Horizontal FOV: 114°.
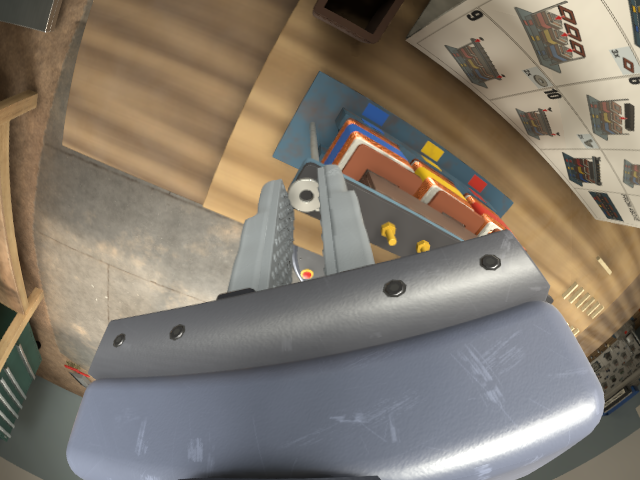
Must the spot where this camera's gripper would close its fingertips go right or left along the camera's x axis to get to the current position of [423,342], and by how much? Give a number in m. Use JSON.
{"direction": "right", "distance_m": 0.024}

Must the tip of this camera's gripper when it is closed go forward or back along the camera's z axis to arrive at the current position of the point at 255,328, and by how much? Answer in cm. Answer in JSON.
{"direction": "back", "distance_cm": 9.0}

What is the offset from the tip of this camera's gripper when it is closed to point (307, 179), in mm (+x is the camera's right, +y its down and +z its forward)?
(1, -4, -6)

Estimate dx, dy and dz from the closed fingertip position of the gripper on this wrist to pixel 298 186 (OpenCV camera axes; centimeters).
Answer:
(-0.3, -0.1, -0.4)

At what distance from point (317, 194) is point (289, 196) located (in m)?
0.01

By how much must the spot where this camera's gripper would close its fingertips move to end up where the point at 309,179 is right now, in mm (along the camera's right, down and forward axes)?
(2, -4, -5)

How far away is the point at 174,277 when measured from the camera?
1.54 m

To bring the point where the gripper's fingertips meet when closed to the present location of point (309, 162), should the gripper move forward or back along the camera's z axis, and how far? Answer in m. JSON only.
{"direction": "forward", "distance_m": 0.022}

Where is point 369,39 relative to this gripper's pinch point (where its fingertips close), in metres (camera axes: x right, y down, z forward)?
(0.046, -0.132, 0.060)

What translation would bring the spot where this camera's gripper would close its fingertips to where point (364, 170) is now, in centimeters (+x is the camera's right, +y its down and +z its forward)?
(3.9, -2.6, 7.0)

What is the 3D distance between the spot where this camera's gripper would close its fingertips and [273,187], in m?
0.02

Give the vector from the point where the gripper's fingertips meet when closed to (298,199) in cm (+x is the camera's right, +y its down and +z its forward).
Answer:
(-0.3, 0.4, 0.0)

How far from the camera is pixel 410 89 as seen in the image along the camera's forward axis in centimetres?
29.0

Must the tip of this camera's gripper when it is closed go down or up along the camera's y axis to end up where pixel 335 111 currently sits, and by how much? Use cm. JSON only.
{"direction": "up", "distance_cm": 10.1}

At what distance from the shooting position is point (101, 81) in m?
0.27

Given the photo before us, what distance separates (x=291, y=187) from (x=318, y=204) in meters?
0.02

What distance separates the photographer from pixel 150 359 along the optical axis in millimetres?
64

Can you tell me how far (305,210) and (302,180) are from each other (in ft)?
0.05

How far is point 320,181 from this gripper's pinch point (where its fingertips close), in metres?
0.02

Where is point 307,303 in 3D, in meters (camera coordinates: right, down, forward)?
(-0.003, 0.013, 0.065)
